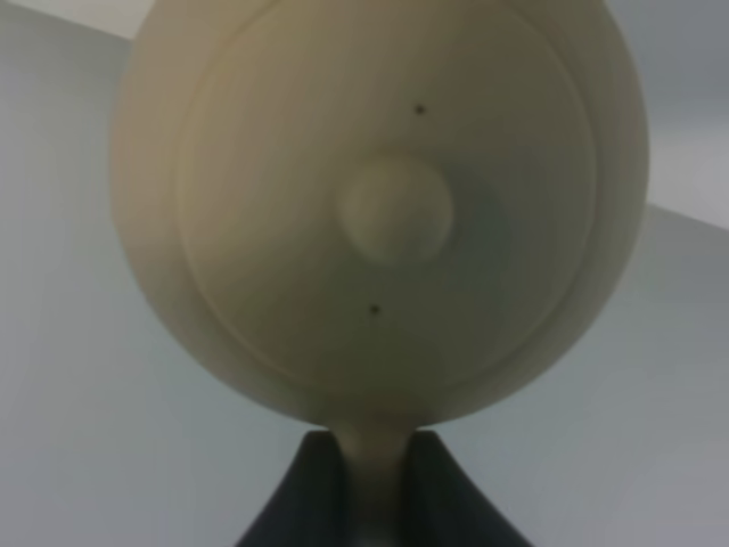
Prompt: Need depth of the point at (703,437) from the camera. I need it in centimetres. Answer in JSON.
Response: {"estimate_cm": 28}

Prompt: Distance of the point at (238,450) from camera < 10 cm? Answer in JSON.
Response: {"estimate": false}

Prompt: What's the depth of the point at (590,503) in this frame? I need it in centimetres. Answer in JSON.
Response: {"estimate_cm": 29}

Prompt: Does the point at (237,440) lie beyond 63 cm of the camera? Answer in JSON.
Response: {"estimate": false}

Prompt: Please determine how far apart the point at (169,397) and the point at (238,450) are. I need it in centimetres. Answer in JSON.
Response: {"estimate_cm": 4}

Prompt: How far back from the lens is the point at (169,397)? I need it in centimetres. Answer in JSON.
Response: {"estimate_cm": 30}

